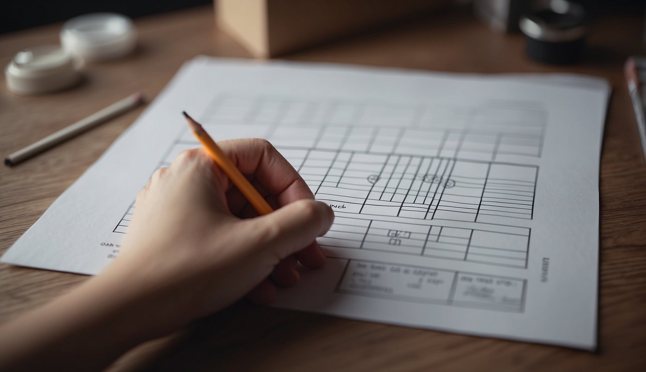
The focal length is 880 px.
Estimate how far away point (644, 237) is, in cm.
54.1
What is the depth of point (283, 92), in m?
0.74
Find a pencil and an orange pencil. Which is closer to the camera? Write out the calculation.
Pencil: at (74, 129), depth ≈ 68.5 cm
Orange pencil: at (229, 168), depth ≈ 50.9 cm
Comparison: 50.9 < 68.5
Closer: orange pencil
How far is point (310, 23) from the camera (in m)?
0.83
